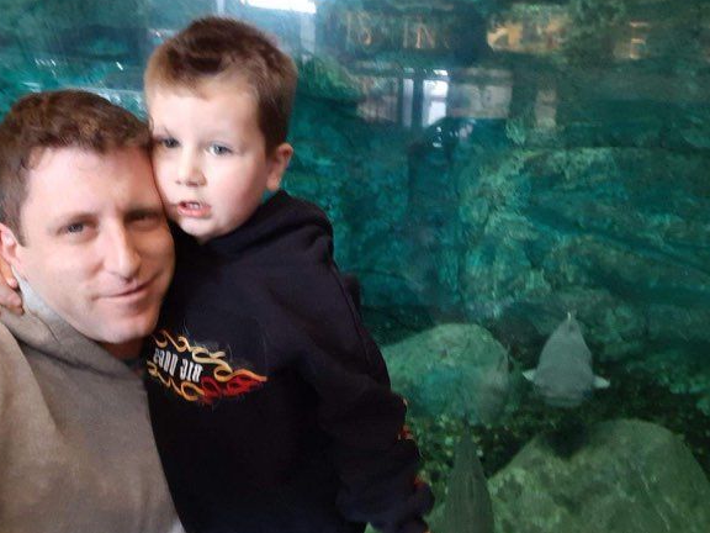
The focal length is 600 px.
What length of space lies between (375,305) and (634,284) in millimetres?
1795

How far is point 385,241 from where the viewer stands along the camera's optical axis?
4.23 meters

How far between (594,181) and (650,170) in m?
0.34

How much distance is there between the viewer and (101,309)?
41.6 inches

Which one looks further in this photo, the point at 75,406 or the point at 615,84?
the point at 615,84

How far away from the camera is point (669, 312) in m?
4.13

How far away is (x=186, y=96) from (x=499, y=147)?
10.5 feet

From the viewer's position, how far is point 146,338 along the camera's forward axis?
124 centimetres

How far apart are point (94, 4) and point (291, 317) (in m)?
3.50

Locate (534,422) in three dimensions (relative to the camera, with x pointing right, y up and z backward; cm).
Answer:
(116, -100, -388)

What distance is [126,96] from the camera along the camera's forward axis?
3435mm

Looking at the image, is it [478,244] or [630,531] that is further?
[478,244]

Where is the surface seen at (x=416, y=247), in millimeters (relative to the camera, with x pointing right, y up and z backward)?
(425, 133, -4191)

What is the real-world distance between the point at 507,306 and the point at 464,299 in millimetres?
299

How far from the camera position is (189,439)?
1.17 m

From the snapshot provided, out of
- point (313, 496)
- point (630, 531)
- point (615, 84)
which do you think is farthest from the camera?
point (615, 84)

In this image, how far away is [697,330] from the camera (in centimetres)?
413

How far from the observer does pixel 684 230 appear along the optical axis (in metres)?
3.99

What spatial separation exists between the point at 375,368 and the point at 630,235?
11.3 ft

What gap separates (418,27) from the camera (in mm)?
3770

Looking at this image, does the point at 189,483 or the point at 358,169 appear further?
the point at 358,169

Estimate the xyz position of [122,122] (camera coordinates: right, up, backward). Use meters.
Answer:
(-0.41, 0.25, -1.06)

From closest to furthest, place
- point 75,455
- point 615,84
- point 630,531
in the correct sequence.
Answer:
1. point 75,455
2. point 630,531
3. point 615,84
